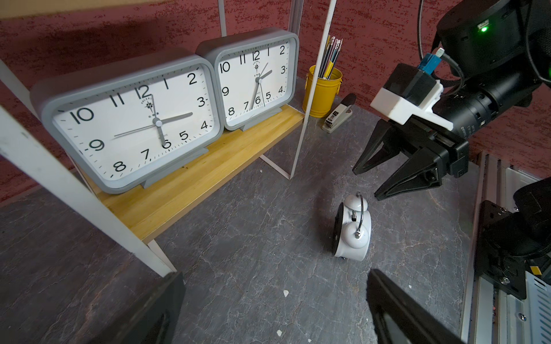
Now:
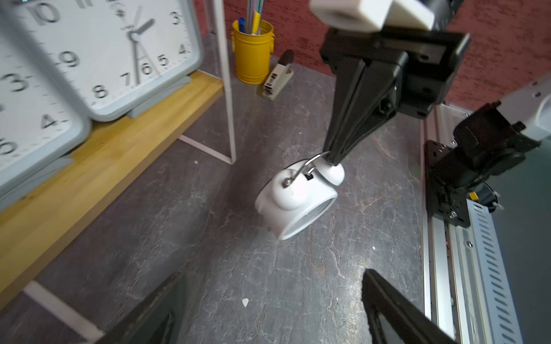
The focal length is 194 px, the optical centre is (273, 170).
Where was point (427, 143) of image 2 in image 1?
[484, 203]
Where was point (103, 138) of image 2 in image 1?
[225, 141]
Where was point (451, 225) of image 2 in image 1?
[502, 292]
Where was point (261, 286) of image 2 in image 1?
[300, 285]
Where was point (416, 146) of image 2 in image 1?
[471, 204]
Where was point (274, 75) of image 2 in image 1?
[335, 112]
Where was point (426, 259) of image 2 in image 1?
[466, 316]
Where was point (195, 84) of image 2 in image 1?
[283, 114]
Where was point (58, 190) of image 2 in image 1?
[200, 167]
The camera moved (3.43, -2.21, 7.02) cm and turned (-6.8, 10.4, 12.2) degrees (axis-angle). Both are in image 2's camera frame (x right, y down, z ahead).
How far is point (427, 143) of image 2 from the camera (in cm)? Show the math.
Match in image 1: (484, 203)
Lens distortion: small
With the camera's turn undone = (484, 203) rotated by (6.8, -10.4, -12.2) degrees = (419, 142)
Disparity in x = 419 - 427 = -8 px, too small to triangulate
Depth ≈ 46.2 cm
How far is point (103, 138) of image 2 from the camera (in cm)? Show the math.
Match in image 1: (225, 141)
Lens distortion: small
With the camera's turn undone = (225, 141) rotated by (6.8, -10.4, -12.2) degrees = (176, 130)
Disparity in x = 176 - 103 = 73 px
Pixels from centre = 176 - 273 = -97 px
Depth = (focal length · move right - pixels from centre · move ahead) / disparity = (194 · 3.43 - (-97) · 7.02) / 73 = (665.42 - (-680.94)) / 73 = 1346.36 / 73 = 18.4 cm
